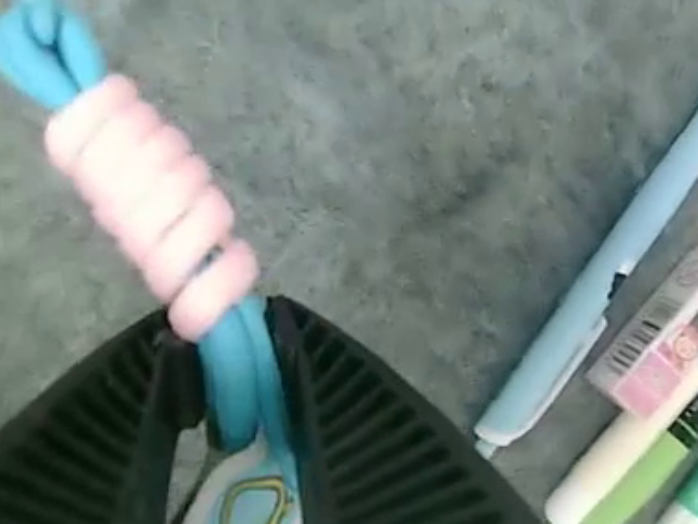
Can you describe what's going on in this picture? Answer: A black, ribbed gripper is holding a blue cord with a pink cord coiled around it, above a mottled grey surface. Along the right side lie a light blue pen, a pink and white item with a barcode, and some white and green items that are partly cut off.
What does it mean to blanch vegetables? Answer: Boil briefly, then cool in ice water
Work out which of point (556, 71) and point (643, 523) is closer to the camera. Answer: Point (556, 71).
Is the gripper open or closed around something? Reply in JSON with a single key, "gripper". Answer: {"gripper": "closed"}
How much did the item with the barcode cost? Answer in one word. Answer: Unknown
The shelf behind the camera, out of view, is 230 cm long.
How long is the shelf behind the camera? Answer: 230 cm
